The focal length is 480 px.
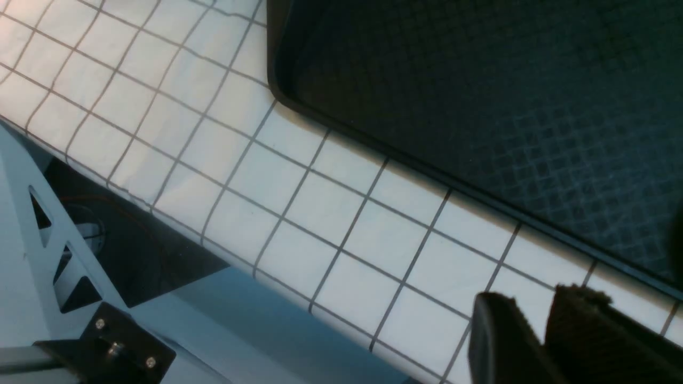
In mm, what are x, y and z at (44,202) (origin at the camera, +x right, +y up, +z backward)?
(-309, -2, -488)

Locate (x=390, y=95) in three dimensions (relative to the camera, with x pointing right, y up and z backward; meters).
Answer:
(0.028, 0.075, -0.344)

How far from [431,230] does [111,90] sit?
0.282m

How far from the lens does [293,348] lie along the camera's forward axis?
2.174 feet

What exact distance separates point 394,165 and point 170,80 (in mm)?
194

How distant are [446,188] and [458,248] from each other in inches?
1.62

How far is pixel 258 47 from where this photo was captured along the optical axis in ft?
1.229

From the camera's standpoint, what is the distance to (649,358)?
83 millimetres

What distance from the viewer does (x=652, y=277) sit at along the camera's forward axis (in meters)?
0.284

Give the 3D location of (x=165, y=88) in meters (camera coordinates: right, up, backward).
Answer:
(-0.148, 0.089, -0.386)

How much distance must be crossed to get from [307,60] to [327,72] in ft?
0.064

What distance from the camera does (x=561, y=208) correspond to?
306mm

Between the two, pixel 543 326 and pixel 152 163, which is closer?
pixel 543 326

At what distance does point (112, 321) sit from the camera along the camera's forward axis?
14.12 inches

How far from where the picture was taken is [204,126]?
37.3 cm

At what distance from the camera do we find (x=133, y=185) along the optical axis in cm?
37.6

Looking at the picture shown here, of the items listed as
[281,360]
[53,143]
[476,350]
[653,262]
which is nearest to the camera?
[476,350]

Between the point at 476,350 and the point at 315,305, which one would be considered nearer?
the point at 476,350

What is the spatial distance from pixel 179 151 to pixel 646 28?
0.339 m

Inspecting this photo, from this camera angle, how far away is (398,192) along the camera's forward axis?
0.333 m

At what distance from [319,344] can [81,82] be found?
0.427 metres

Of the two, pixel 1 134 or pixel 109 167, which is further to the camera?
pixel 1 134

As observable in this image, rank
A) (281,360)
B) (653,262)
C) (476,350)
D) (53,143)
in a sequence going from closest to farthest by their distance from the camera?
1. (476,350)
2. (653,262)
3. (53,143)
4. (281,360)
